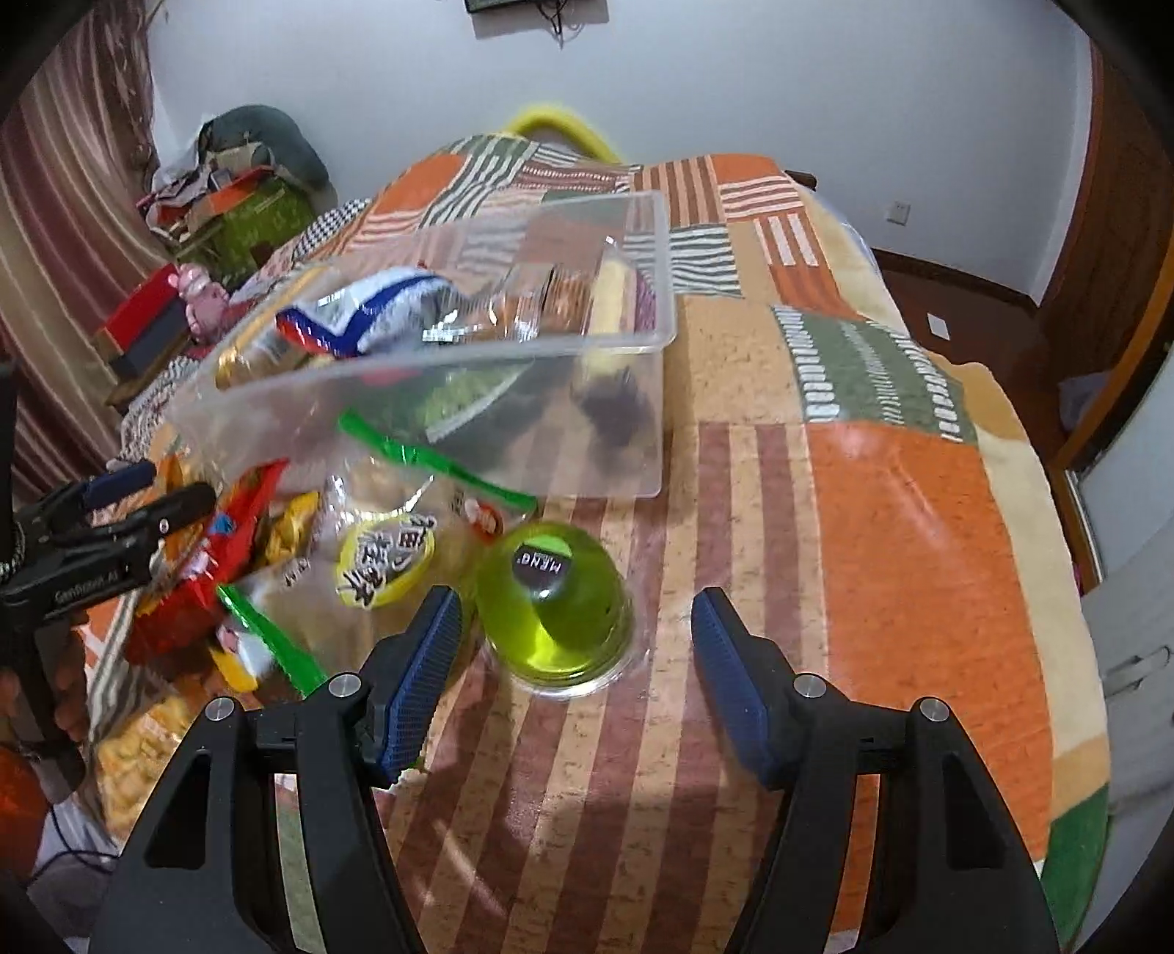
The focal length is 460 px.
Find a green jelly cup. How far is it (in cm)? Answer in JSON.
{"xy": [558, 617], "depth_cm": 12.0}
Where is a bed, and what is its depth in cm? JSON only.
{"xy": [918, 514], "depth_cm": 13.6}
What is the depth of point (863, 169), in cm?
101.4
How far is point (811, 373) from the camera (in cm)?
18.0
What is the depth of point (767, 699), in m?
0.07
